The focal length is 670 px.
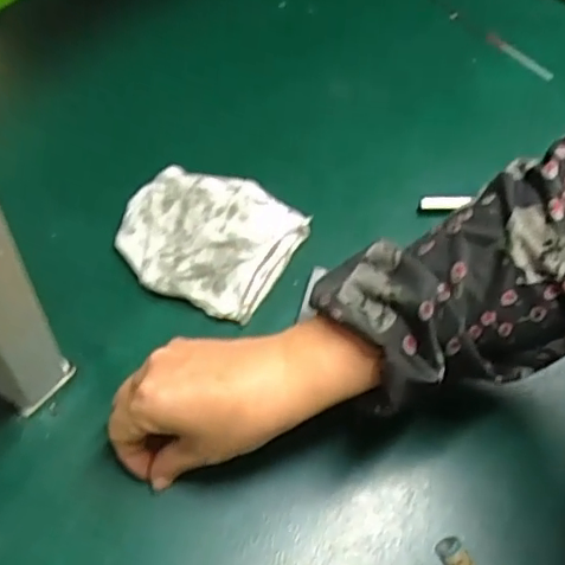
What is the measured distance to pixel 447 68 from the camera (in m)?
0.613

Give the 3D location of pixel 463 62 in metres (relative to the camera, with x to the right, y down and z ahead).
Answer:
(0.153, -0.183, 0.609)

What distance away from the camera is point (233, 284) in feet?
1.431

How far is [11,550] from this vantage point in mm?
339

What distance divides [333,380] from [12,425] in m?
0.200

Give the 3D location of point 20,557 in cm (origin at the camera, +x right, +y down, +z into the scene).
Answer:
(-14.2, 14.8, 33.7)

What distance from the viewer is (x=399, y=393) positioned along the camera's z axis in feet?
1.005

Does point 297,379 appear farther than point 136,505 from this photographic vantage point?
No

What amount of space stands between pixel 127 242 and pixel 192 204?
0.051 metres

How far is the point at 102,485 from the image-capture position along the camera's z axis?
36.3cm

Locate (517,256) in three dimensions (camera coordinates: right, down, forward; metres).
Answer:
(0.103, -0.010, 0.305)

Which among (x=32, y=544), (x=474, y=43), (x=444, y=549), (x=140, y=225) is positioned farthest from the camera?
(x=474, y=43)

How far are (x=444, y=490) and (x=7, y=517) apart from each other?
0.825 ft

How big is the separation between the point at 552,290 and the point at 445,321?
0.158ft

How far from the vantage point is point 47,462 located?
1.212 ft

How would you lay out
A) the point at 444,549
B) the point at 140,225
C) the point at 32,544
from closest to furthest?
the point at 444,549 < the point at 32,544 < the point at 140,225

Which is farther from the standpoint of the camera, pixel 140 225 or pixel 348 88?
pixel 348 88

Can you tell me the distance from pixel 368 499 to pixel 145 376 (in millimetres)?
147

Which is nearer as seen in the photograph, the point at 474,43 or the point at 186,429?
the point at 186,429

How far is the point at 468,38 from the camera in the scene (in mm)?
618

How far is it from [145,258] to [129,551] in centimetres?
19.0

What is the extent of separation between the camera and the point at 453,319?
312mm

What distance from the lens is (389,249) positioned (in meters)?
0.328
